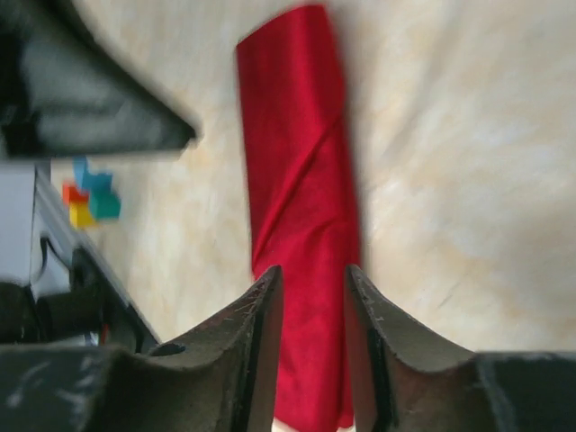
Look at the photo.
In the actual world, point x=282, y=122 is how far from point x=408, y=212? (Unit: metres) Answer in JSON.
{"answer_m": 0.088}

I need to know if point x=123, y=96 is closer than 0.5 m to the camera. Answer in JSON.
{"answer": true}

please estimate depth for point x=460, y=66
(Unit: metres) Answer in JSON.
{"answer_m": 0.177}

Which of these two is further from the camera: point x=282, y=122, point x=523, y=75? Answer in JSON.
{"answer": "point x=282, y=122"}

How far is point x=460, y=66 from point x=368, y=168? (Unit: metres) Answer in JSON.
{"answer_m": 0.071}

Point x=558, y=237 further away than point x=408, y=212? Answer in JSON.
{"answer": false}

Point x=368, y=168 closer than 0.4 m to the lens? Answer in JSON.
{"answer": true}

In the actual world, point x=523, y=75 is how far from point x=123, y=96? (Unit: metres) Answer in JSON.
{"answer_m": 0.183}

